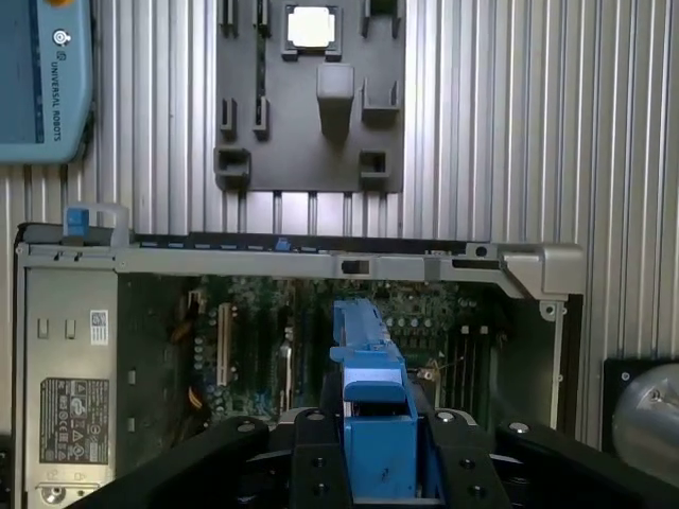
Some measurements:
How far is point x=260, y=160 from me, looking through this camera? A rough figure will do.
46 centimetres
Under 30 centimetres from the camera, point x=320, y=212? Return a boolean.
false
How far is point x=306, y=105 from where the picture was taken? A rough figure will do.
45 centimetres
